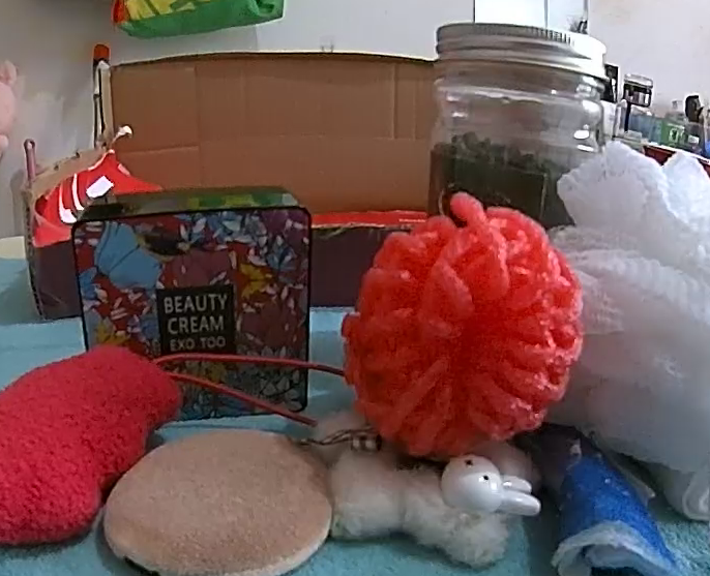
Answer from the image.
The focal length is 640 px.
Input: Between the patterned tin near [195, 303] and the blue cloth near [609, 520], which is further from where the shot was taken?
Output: the patterned tin
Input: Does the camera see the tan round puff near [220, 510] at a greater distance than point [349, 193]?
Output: no
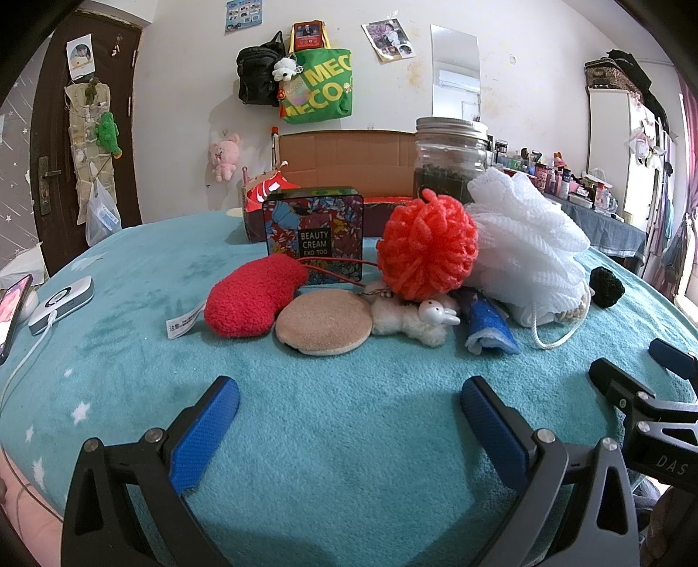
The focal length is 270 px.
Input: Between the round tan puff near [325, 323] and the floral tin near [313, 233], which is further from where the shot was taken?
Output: the floral tin
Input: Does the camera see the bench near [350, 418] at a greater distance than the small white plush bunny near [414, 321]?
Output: no
